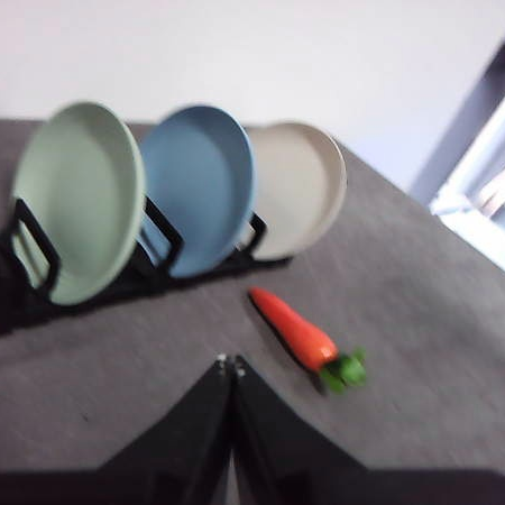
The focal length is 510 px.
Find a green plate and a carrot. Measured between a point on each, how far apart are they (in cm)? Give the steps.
Green plate: pixel (81, 171), depth ~ 52.2 cm
Carrot: pixel (310, 345), depth ~ 56.7 cm
Gap across the image ~ 30.4 cm
Depth gap = 56.7 - 52.2 = 4.5 cm
Straight-line distance = sqrt(gap across the image**2 + depth gap**2) = sqrt(30.4**2 + 4.5**2) = 30.7 cm
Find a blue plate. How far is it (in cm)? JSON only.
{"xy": [198, 159], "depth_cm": 60.2}
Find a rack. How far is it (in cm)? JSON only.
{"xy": [14, 303], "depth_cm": 47.5}
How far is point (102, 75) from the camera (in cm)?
83.5
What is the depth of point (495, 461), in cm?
57.4
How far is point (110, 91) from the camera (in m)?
0.864
